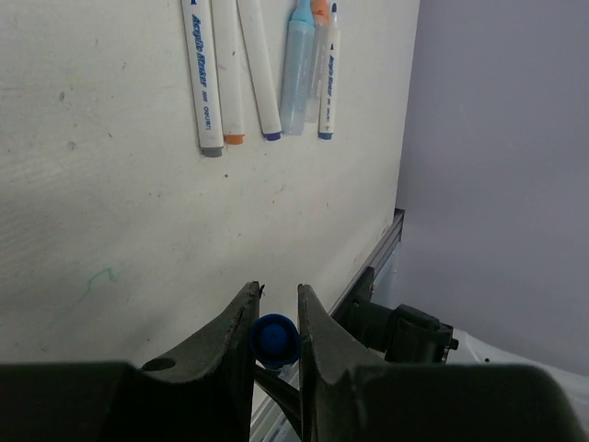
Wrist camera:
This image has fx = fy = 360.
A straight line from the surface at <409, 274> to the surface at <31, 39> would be 77.7 cm long.
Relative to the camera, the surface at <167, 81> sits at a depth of 17.7 cm.
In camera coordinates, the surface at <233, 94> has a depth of 20.7 cm.
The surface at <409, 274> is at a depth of 80.0 cm.
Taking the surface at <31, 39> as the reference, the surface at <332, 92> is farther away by 19.7 cm.
